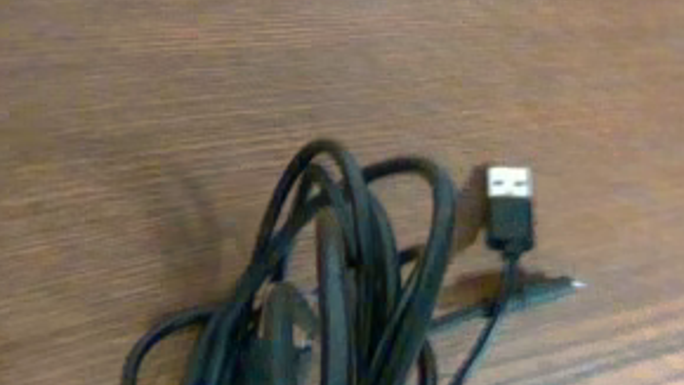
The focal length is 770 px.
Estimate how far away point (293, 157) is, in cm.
22.2
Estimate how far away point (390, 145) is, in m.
0.236
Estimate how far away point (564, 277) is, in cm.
25.1
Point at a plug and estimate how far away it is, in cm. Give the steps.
Location: (508, 180)
Endpoints: (510, 168), (510, 256)
Apparent size = 256 - 168 = 88 px
True size ≈ 2.9 cm
Depth = focal length · true size / apparent size = 770 · 2.9 / 88 = 25.4 cm
